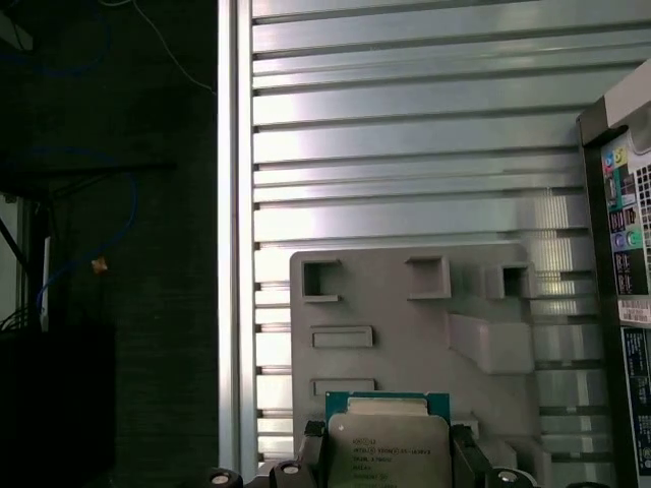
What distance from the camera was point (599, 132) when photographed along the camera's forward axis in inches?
13.15

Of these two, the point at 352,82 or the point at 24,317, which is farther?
the point at 24,317

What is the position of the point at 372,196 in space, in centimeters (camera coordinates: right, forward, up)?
(4.5, 38.9, 5.0)

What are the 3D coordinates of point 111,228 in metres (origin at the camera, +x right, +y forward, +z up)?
(-0.690, 1.283, 0.067)

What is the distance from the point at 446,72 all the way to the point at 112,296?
1.21 metres

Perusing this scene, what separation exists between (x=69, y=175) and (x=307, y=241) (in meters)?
1.02

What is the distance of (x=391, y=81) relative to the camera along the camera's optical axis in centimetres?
39.7

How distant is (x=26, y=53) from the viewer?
139.6 centimetres

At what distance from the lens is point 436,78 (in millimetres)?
394

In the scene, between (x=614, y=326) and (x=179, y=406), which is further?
(x=179, y=406)

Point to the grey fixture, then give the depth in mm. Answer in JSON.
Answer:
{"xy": [407, 316], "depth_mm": 366}

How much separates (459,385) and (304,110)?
300 mm

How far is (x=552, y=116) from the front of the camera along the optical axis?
38.0 cm

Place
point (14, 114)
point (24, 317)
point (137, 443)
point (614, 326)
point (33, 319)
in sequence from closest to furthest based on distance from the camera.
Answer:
point (614, 326) → point (33, 319) → point (24, 317) → point (137, 443) → point (14, 114)

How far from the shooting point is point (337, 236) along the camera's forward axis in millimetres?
387

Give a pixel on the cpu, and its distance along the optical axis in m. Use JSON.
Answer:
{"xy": [388, 447], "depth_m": 0.124}

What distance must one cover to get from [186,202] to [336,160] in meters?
0.99

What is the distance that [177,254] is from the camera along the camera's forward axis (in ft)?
4.11

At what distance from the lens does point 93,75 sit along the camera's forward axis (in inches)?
53.53
